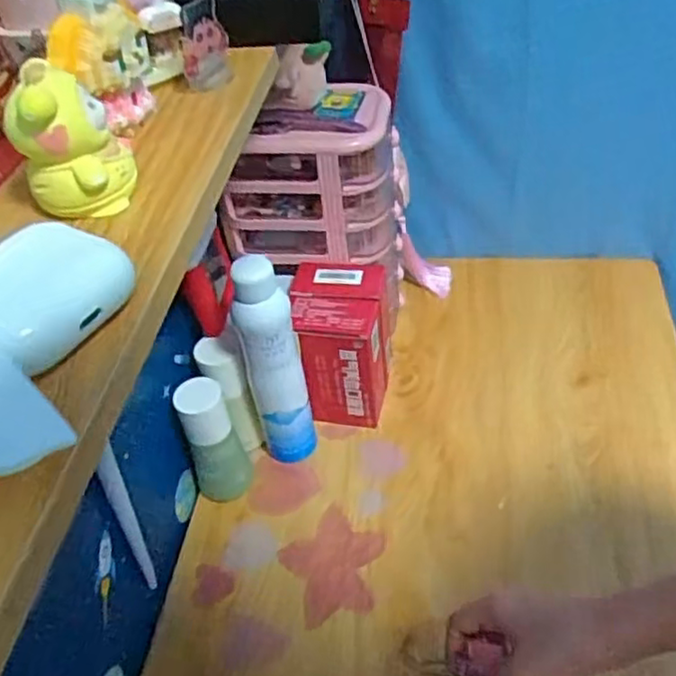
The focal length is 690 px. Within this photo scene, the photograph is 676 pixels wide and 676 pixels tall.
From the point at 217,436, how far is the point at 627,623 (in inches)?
15.15

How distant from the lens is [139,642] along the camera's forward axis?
60.6cm

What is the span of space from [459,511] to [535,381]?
7.84 inches

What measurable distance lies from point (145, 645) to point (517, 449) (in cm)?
40.5

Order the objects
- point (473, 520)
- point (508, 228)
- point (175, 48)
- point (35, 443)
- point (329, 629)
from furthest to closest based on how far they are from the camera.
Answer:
point (508, 228)
point (473, 520)
point (329, 629)
point (175, 48)
point (35, 443)

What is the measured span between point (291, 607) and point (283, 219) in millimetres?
392

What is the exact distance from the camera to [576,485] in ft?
2.279

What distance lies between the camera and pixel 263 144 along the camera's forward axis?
69.6cm

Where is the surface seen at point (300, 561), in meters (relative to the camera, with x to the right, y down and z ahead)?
(-0.036, 0.213, 0.664)

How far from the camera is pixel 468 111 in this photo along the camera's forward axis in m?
0.858

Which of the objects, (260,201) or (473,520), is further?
(260,201)

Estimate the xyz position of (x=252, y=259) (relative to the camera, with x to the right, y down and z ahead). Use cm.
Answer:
(-7.3, -6.7, 59.1)

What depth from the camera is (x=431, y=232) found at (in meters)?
1.062

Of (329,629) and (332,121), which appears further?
(332,121)

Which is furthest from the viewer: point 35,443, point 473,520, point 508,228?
point 508,228

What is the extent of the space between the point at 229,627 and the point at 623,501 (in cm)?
39.4

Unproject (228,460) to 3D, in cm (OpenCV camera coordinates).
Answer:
(-11.1, 12.4, 70.4)

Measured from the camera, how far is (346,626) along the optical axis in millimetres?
611

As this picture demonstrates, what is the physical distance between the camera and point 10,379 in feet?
0.581

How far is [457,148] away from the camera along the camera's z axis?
3.028ft

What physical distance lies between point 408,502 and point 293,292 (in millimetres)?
247

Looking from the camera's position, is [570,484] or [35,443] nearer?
[35,443]

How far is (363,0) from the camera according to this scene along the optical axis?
28.26 inches
